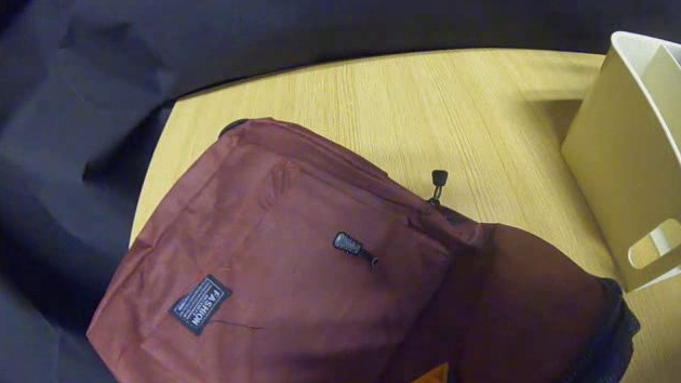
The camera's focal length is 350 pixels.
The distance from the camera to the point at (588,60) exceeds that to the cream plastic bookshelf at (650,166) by 24 centimeters.
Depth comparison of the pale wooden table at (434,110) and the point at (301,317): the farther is the pale wooden table at (434,110).
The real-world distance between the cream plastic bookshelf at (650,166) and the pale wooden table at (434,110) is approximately 28 centimeters.
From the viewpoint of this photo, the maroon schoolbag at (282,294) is 25 centimeters away.
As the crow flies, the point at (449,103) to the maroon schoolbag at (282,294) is 35 centimeters.
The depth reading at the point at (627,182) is 25 centimeters.
